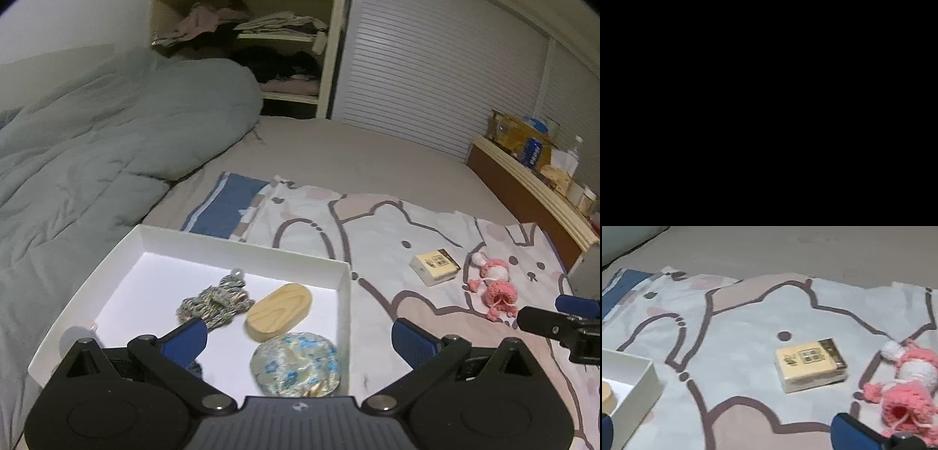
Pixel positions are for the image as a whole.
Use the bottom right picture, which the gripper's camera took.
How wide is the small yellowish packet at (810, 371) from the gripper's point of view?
3 inches.
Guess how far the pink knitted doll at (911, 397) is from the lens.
11 inches.
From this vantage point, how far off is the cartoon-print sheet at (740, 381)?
15 inches.
